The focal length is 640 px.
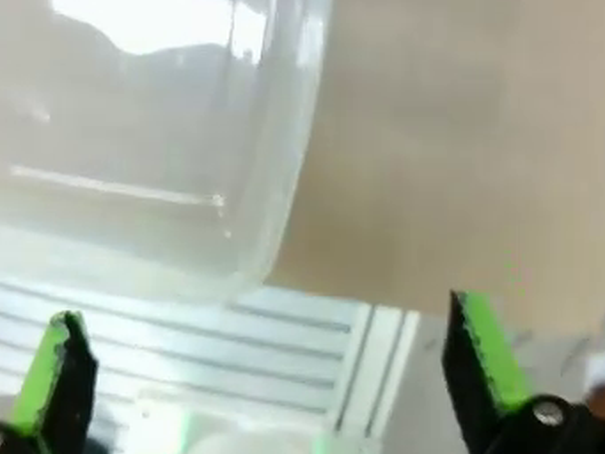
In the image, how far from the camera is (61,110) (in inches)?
14.53

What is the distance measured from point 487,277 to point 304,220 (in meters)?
0.13

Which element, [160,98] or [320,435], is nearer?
[160,98]

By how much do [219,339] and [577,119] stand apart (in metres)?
0.35

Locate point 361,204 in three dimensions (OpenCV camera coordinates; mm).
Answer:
(36, -13, 398)

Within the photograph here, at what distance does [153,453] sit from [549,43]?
0.49 meters

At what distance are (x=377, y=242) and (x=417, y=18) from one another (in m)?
0.14

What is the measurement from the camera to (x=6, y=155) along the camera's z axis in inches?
14.70

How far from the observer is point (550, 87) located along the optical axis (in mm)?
389

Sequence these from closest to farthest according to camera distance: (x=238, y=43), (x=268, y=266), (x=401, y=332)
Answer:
(x=268, y=266) → (x=238, y=43) → (x=401, y=332)

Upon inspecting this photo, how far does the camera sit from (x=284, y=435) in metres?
0.60

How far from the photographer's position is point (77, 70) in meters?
0.36

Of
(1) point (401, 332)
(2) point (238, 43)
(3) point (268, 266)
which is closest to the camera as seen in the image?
(3) point (268, 266)

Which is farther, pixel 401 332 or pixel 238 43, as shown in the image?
pixel 401 332

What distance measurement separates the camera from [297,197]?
1.295 feet

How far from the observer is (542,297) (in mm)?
425

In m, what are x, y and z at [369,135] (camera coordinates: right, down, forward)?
(0.041, -0.055, 0.388)

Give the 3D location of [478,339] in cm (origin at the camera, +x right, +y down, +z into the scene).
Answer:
(3.4, 2.2, 12.0)

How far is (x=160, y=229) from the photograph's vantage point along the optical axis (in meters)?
0.39

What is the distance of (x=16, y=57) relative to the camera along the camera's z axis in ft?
1.18

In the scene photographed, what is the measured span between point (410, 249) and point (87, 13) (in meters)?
0.25

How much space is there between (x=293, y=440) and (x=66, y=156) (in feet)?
1.18
